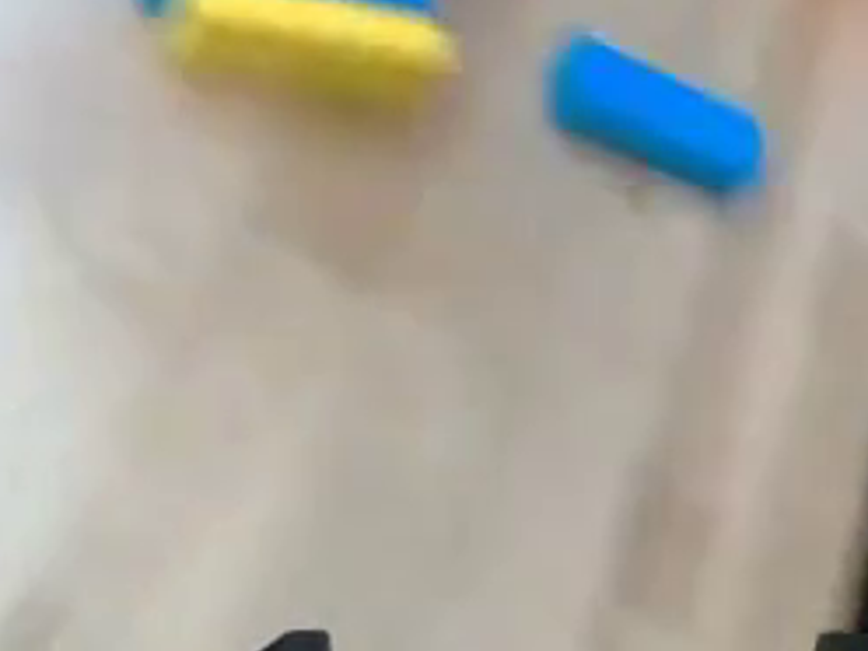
From this photo, how wide is the blue block at pixel <628, 106>? Say it as you would aloud.
three centimetres
Which of these is closer to the viewer: the yellow cube at pixel <348, 47> or the blue block at pixel <628, 106>?
the yellow cube
how far away is the yellow cube at pixel <348, 47> from the blue block at pixel <628, 106>
Say it as you would aloud.
ten centimetres
